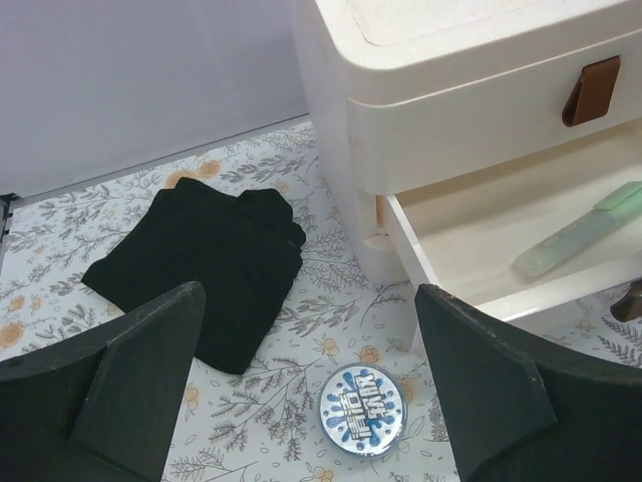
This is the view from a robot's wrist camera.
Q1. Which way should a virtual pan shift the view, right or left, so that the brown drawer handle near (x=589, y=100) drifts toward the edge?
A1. left

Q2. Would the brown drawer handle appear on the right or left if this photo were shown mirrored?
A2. left

